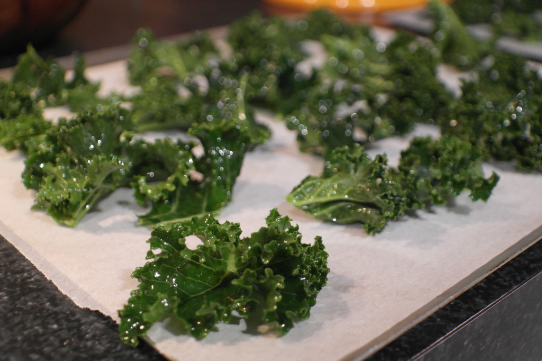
Estimate the distance that separates the piece of kale at x=225, y=277 and the curly kale leaf at x=388, y=185. Reply in plain English.
Straight-line distance, the piece of kale at x=225, y=277 to the curly kale leaf at x=388, y=185: 8.6 centimeters.
Let me check the distance from the spot at pixel x=228, y=241 to the spot at pixel x=307, y=273. Use a full sentence.
The 3D distance between the spot at pixel x=228, y=241 and the spot at pixel x=307, y=273 comes to 3.3 centimeters.
camera to the spot at pixel x=304, y=252 distance pls
Use a full sentence.
Looking through the camera, the spot at pixel x=304, y=252 is about 32.5 centimeters away.
Find the depth of the curly kale leaf at x=388, y=185. Use a full sentence.
The curly kale leaf at x=388, y=185 is at a depth of 37.0 centimeters.
Give the depth of the spot at pixel x=228, y=241 relative to the camera. Use a full sentence.
The distance between the camera and the spot at pixel x=228, y=241 comes out to 33.3 centimeters.
79 centimeters — is the piece of kale at x=225, y=277 closer than that to the camera? (yes/no)
Yes
Estimate the distance from the camera to the spot at pixel x=367, y=274. Use a full sentence.
Seen from the camera, the spot at pixel x=367, y=274 lies at a depth of 34.9 centimeters.
Find the real distance, not the image one, between the spot at pixel x=304, y=252 and the spot at pixel x=367, y=274. Use a full sentence.
The actual distance between the spot at pixel x=304, y=252 and the spot at pixel x=367, y=274 is close to 3.7 centimeters.
